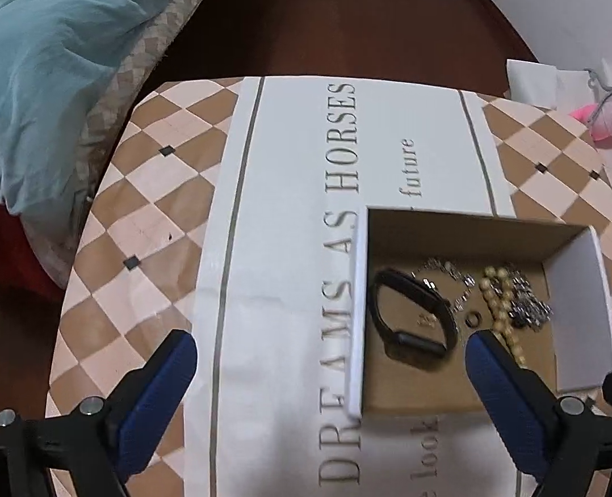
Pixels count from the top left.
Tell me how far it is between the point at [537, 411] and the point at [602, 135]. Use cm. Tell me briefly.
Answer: Around 90.5 centimeters, point to point.
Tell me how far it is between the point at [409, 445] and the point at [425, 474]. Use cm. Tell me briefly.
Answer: Around 2.7 centimeters, point to point.
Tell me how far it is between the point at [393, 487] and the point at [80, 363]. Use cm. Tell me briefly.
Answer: Around 25.5 centimeters, point to point.
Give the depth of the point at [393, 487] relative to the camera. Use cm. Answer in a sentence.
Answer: I'd estimate 19.4 centimeters.
